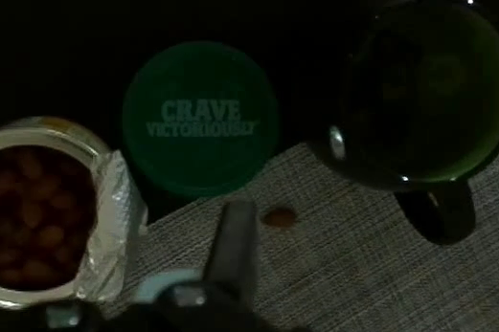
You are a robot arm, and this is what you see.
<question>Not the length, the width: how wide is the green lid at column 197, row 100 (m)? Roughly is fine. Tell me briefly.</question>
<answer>In reality, the green lid at column 197, row 100 is 0.08 meters wide.</answer>
